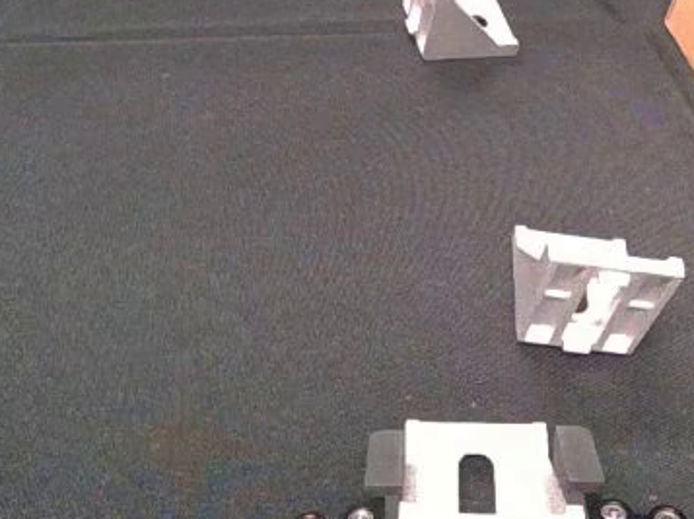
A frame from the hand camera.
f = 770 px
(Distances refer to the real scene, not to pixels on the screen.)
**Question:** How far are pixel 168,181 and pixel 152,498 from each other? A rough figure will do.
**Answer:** approx. 10cm

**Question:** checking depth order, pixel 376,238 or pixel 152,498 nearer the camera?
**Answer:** pixel 152,498

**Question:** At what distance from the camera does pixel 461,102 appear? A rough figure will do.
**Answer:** approx. 28cm

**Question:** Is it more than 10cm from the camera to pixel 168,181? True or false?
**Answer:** true

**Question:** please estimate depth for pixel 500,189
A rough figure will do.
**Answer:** approx. 25cm

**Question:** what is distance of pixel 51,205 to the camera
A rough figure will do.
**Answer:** approx. 23cm

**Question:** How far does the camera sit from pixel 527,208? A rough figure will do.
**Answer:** approx. 25cm

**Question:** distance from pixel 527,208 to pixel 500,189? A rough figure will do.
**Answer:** approx. 1cm

